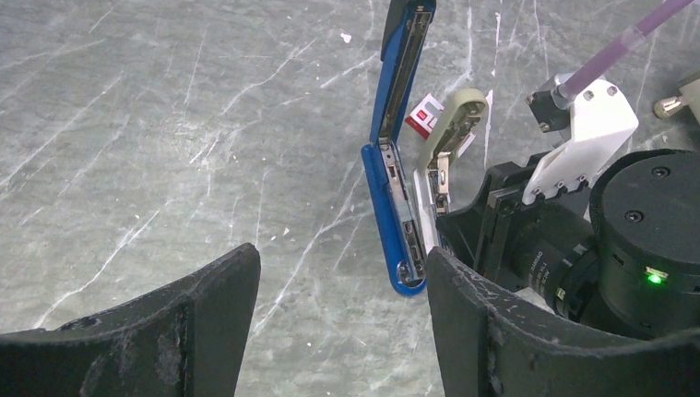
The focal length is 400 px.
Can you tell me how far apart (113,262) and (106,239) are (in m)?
0.02

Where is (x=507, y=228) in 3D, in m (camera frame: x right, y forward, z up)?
(0.100, 0.250, -0.019)

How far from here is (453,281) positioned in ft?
0.36

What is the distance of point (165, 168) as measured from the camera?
35.5 cm

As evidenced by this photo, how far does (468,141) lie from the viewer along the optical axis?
429 millimetres

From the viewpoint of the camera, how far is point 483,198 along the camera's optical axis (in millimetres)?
272

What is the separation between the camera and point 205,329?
9.7 cm

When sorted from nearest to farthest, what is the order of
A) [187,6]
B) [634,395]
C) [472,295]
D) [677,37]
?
[634,395] → [472,295] → [187,6] → [677,37]

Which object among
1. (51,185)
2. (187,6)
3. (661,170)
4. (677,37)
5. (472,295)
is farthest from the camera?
(677,37)

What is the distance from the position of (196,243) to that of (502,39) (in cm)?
42.2

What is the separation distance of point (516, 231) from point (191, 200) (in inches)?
10.54

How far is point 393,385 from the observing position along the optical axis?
1.160ft

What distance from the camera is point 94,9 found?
37.6cm

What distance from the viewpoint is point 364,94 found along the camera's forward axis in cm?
42.2

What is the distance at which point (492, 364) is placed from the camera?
78 mm

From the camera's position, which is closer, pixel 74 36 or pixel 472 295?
pixel 472 295

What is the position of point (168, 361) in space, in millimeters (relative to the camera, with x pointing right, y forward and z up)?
(-36, 79, -32)

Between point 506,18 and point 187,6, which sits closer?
point 187,6

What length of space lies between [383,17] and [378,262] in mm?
277

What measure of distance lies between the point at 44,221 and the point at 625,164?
400 millimetres

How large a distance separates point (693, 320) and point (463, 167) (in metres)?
0.29

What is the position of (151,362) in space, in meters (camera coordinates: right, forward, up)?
(-0.036, 0.072, -0.030)

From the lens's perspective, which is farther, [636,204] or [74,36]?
[74,36]
